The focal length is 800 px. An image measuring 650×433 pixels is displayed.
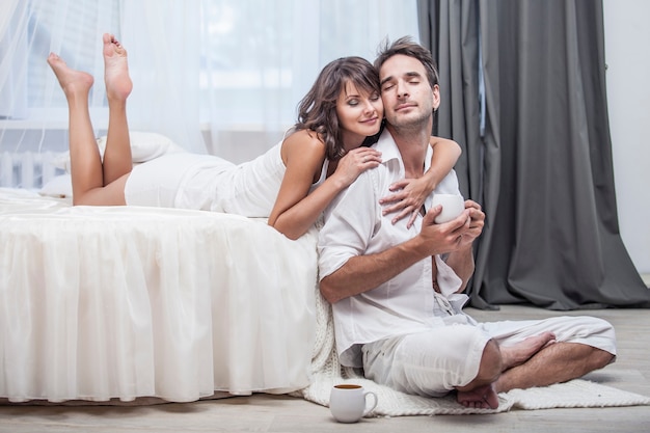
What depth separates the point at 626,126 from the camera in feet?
12.2

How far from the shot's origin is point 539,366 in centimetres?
207

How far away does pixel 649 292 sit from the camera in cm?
350

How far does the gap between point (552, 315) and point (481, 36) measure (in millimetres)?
1242

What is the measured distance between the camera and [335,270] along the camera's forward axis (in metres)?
2.04

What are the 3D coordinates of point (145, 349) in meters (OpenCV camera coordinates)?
(-0.43, 0.32, 1.94)

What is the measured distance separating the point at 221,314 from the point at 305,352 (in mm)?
238

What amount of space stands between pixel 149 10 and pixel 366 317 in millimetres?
2068

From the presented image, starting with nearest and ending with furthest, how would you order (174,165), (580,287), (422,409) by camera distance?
(422,409)
(174,165)
(580,287)

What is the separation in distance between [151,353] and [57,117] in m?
1.97

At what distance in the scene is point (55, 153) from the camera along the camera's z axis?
3553 millimetres

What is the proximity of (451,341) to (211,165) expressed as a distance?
4.08 ft

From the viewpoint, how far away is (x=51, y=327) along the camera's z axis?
193 cm

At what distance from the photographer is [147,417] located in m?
1.91

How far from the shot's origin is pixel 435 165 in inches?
90.5

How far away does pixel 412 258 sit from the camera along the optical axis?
1.96 metres

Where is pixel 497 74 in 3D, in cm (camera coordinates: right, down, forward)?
(76, -63, 354)

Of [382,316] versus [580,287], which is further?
[580,287]

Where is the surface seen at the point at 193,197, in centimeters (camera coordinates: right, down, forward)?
(-42, -6, 257)

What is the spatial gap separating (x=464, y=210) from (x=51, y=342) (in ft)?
3.40

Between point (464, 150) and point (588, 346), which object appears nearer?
point (588, 346)

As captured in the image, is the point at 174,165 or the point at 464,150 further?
the point at 464,150

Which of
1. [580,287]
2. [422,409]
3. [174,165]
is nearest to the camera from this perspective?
[422,409]
